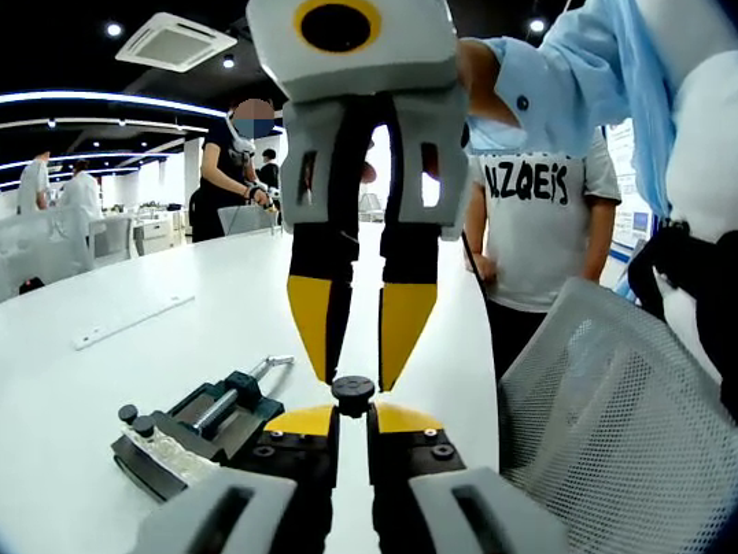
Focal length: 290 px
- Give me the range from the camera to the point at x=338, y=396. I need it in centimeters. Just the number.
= 11.2
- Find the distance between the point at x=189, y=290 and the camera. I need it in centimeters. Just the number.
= 58.2
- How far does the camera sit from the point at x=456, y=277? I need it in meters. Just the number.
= 0.751
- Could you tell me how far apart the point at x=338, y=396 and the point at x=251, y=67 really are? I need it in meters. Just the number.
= 4.533
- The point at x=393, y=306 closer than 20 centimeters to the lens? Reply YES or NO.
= YES
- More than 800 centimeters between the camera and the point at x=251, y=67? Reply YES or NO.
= NO
